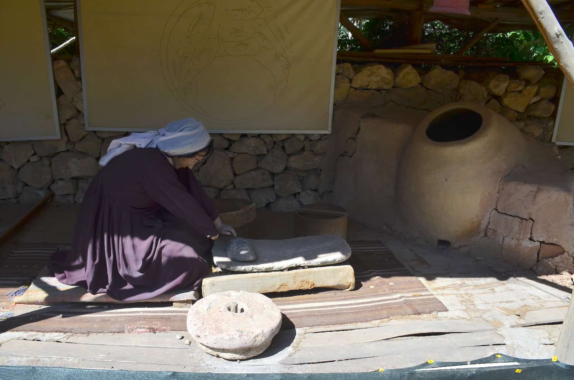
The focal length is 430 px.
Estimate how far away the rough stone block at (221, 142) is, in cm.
486.3
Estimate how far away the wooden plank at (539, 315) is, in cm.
298.6
